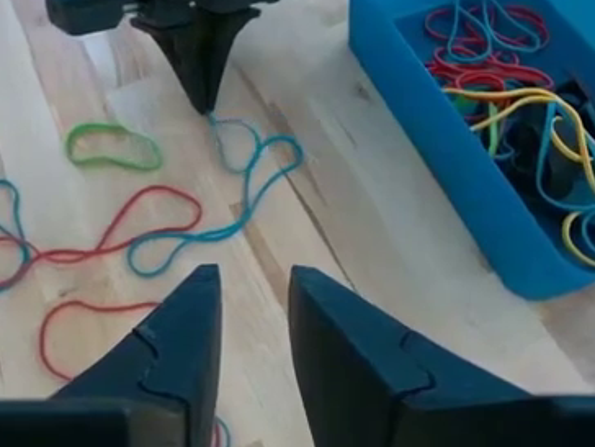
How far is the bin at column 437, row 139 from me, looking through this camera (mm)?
Approximately 341 millimetres
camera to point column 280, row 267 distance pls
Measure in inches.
Approximately 13.2 inches
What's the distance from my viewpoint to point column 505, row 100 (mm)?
Approximately 366 millimetres
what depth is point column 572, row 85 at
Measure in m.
Approximately 0.370 metres
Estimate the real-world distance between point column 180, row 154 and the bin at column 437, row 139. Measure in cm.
Approximately 16.7 centimetres
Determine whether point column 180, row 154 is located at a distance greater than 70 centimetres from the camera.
No
